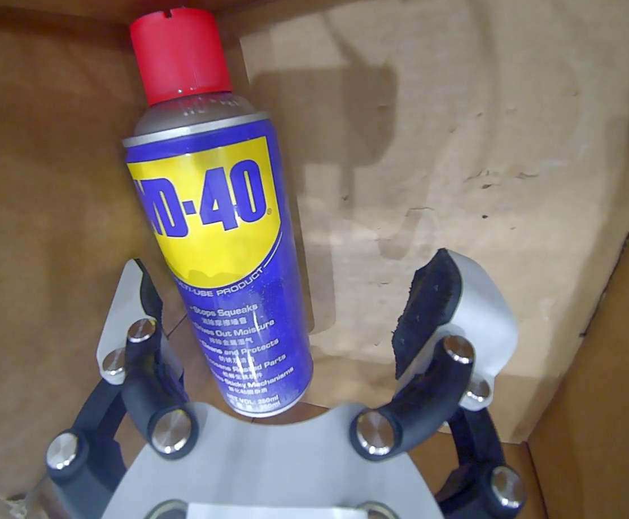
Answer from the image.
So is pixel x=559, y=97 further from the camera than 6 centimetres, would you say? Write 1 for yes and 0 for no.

1

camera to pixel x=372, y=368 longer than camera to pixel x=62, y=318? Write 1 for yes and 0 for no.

1

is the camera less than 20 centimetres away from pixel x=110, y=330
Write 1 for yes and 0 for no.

1

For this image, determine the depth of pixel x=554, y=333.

15.9 centimetres

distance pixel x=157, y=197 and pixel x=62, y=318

5.4 centimetres

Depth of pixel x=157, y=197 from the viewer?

9.3 centimetres

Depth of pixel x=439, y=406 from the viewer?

6.5 centimetres

